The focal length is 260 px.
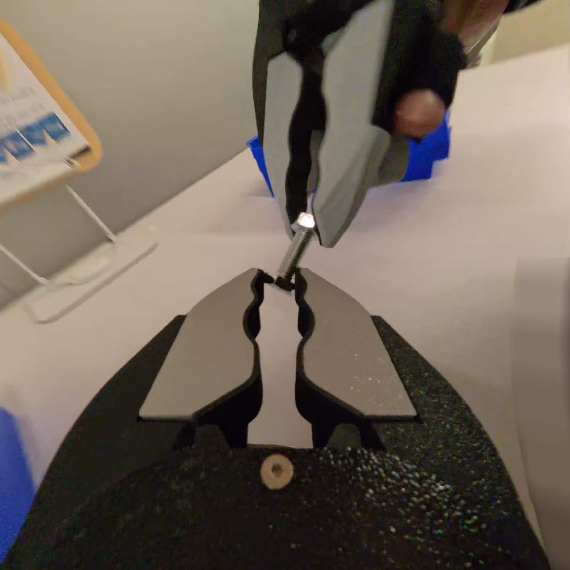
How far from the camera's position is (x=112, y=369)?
275 millimetres

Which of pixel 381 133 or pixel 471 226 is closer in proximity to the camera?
pixel 381 133

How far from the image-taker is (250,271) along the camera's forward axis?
0.411ft

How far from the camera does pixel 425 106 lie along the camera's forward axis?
0.108 meters

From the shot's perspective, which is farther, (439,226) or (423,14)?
(439,226)

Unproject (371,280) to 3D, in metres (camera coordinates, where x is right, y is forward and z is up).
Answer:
(0.086, 0.267, 0.003)

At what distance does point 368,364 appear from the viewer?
0.078 meters

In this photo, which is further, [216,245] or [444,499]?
[216,245]

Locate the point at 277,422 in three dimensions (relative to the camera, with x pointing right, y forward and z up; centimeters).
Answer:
(-0.6, 18.6, -10.0)

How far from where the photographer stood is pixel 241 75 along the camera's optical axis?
2.666ft

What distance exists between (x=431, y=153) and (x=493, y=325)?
25.7 centimetres

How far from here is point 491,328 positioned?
0.195m

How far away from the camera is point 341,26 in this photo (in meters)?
0.122

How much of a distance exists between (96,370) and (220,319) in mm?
277

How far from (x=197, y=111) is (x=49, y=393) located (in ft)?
2.427

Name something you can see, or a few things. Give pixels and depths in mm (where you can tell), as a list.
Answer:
- blue plastic bin (423, 157): 361 mm
- white wire stand (91, 213)
- black fingerless glove (426, 57): 108 mm

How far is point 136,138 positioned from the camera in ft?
2.023

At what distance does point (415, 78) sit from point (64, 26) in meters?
0.717
